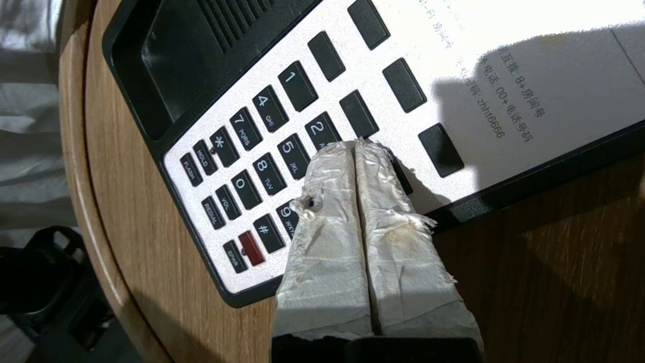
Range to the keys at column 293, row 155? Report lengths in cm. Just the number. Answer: 14.2
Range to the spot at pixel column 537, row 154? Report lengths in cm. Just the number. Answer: 10.5
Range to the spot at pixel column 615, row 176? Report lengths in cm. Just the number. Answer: 11.9
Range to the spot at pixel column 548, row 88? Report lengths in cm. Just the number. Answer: 10.0
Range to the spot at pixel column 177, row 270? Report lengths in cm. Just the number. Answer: 23.5
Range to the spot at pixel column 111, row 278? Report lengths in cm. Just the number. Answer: 26.5
